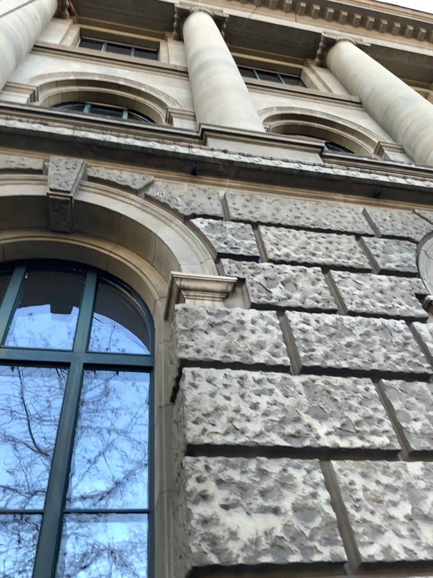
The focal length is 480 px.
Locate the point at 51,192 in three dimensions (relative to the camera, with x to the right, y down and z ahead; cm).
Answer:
(-127, -71, 372)

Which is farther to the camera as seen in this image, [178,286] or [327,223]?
[327,223]

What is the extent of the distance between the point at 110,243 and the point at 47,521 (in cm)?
202

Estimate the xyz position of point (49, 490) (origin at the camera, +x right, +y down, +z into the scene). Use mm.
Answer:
(-876, 1089, 2533)

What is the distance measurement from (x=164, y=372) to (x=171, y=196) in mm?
1609

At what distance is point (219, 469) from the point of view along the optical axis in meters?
2.07

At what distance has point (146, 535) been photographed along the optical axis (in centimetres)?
245

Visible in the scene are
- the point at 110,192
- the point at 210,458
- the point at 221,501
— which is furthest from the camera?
the point at 110,192

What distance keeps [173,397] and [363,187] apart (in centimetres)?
313

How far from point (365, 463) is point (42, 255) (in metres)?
2.75

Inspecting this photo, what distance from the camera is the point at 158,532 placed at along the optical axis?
2.26m

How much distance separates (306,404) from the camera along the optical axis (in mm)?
2463

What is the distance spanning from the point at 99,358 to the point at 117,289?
1087mm

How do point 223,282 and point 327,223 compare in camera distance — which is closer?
point 223,282

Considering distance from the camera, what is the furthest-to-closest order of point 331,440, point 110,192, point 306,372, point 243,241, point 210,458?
point 110,192 > point 243,241 > point 306,372 > point 331,440 > point 210,458

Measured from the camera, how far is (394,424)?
248 cm

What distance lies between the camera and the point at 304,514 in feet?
6.57

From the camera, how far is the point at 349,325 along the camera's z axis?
3029 mm

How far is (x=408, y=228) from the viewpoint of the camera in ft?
13.7

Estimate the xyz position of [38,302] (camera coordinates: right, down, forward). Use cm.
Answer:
(-163, 17, 441)

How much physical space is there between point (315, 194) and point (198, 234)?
4.71ft

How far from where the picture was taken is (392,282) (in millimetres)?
3490

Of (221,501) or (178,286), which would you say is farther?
(178,286)
